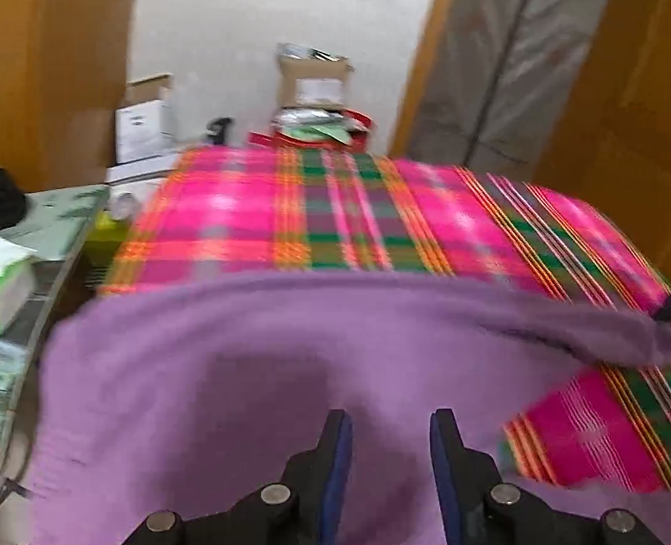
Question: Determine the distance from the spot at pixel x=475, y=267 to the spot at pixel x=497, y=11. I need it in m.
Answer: 1.487 m

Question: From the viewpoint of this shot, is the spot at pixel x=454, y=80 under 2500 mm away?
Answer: yes

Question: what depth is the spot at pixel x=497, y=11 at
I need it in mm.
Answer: 1234 mm

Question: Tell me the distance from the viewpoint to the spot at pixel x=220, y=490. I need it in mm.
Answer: 159 mm

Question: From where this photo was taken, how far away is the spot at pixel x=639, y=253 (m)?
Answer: 0.519 m

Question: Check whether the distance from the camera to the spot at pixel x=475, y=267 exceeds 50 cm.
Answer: no

